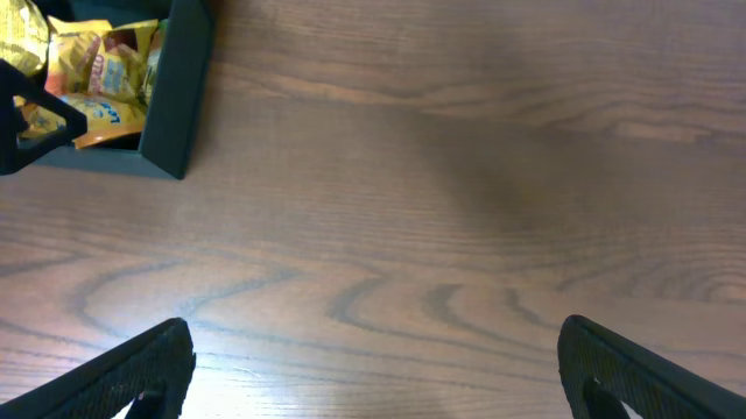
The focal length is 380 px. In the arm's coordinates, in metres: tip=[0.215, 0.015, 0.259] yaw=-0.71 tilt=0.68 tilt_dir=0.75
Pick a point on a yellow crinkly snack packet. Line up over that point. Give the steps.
Yellow crinkly snack packet: at (118, 73)
Going straight down, the gripper lands at: (343, 314)
Offset right in the image ≈ -0.216 m
Offset up in the image ≈ 0.213 m
Image right, in the arm's axes = (cos(yaw), sin(yaw)) = (cos(-0.71), sin(-0.71)) = (0.758, -0.652)
Image up, in the arm's axes = (-sin(yaw), cos(yaw)) = (0.652, 0.758)
Move = offset right × image right + offset up × image up = -0.216 × (0.758, -0.652) + 0.213 × (0.652, 0.758) = (-0.025, 0.302) m
Goal = tip + move = (0.215, 0.015) + (-0.025, 0.302) = (0.190, 0.317) m
Length of the move = √((-0.025)² + 0.302²) = 0.303 m
Lined up to begin with (within 0.02 m)? 0.303 ≥ 0.02, so no
